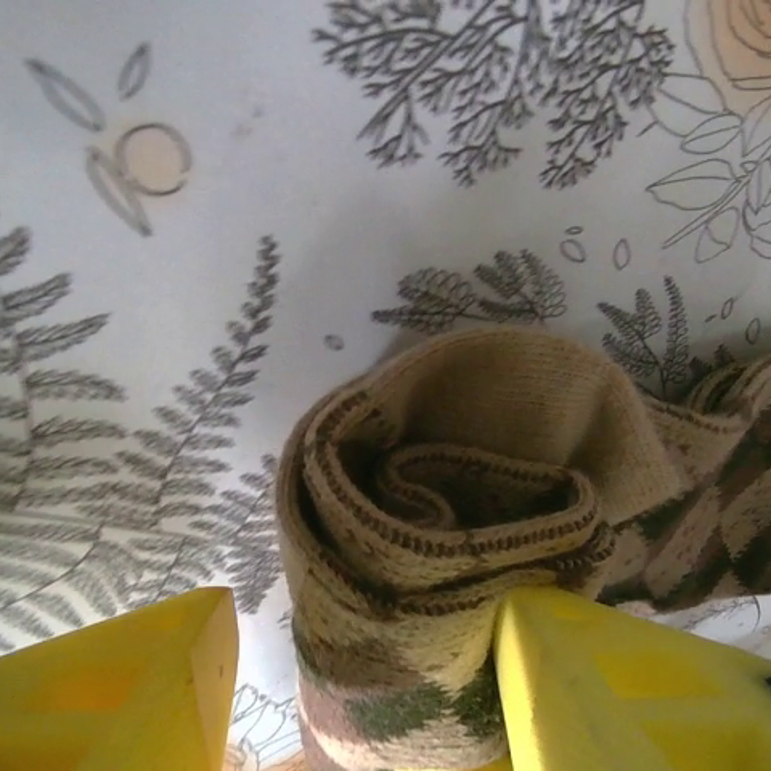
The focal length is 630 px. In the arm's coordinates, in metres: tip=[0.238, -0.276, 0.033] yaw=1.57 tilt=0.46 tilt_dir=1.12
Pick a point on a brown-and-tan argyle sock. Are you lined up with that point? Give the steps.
Brown-and-tan argyle sock: at (447, 500)
Going straight down, the gripper lands at: (367, 615)
Gap right in the picture ~ 0.015 m
Gap up in the picture ~ 0.014 m
Picture right, in the arm's axes = (cos(yaw), sin(yaw)) = (cos(1.57), sin(1.57)) = (0.001, 1.000)
Picture up, in the arm's axes = (-sin(yaw), cos(yaw)) = (-1.000, 0.001)
Move = gap right * picture right + gap up * picture up = 0.015 * (0.001, 1.000) + 0.014 * (-1.000, 0.001) = (-0.014, 0.015) m
Goal = tip + move = (0.238, -0.276) + (-0.014, 0.015) = (0.224, -0.261) m
Distance to move = sqrt((-0.014)**2 + 0.015**2) = 0.021 m
Lined up (within 0.02 m)? 0.021 >= 0.02, so no
